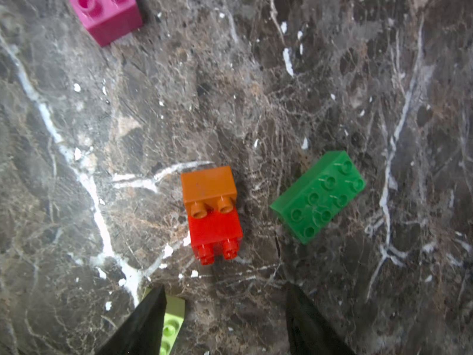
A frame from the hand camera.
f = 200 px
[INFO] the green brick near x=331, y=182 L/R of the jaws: right
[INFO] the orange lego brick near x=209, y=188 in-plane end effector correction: 0.008 m left / 0.032 m up
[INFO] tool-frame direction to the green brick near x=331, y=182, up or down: up
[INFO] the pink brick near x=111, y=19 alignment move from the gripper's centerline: 0.064 m left / 0.115 m up
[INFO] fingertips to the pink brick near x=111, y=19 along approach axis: 0.077 m
